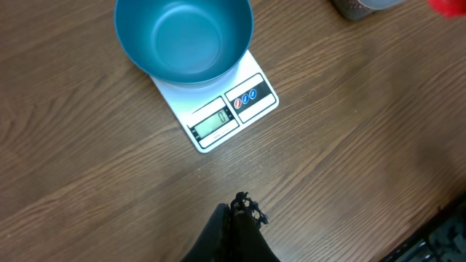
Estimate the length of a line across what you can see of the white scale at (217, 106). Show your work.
True size: about 15.0 cm
Edge pixels: (177, 116), (258, 65)
Size in pixels = sqrt((258 - 177)^2 + (116 - 65)^2) = 96 px
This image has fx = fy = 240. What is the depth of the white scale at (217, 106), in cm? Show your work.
Depth = focal length * true size / size in pixels = 240 * 15.0 / 96 = 37.5 cm
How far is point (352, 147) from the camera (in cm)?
40.6
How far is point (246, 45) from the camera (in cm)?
29.4
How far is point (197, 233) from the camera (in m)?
0.356
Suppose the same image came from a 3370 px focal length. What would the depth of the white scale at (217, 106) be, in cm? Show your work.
Depth = focal length * true size / size in pixels = 3370 * 15.0 / 96 = 526.6 cm
